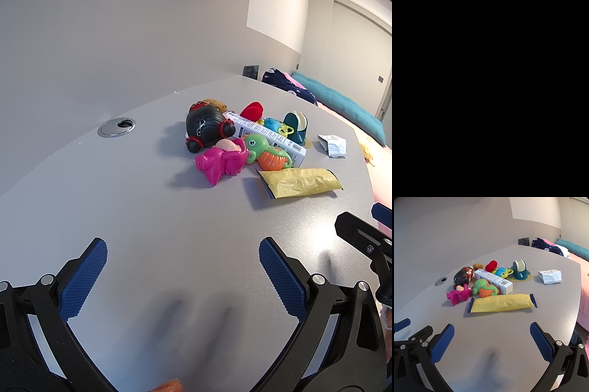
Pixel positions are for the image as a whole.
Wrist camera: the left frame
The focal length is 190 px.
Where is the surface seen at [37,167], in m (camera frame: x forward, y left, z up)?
(0.200, 0.237, 0.042)

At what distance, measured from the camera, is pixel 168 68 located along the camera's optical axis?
0.33 meters

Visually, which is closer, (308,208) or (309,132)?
(308,208)

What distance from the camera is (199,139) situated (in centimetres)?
22.7

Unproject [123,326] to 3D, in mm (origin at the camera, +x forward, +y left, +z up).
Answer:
(106, 52, -98)

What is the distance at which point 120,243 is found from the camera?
15.0cm

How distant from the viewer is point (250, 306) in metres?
0.12

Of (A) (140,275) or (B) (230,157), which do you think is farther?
(B) (230,157)

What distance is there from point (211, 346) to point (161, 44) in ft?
1.48

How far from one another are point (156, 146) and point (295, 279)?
22.7 centimetres

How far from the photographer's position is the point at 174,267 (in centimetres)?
14.3

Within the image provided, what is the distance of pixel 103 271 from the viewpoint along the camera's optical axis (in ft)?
0.43

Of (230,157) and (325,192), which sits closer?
(230,157)

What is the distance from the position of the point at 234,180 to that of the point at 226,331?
159 mm

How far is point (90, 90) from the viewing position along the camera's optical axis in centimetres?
22.2

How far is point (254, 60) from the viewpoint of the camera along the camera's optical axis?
0.66 m

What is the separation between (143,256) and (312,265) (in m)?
0.16
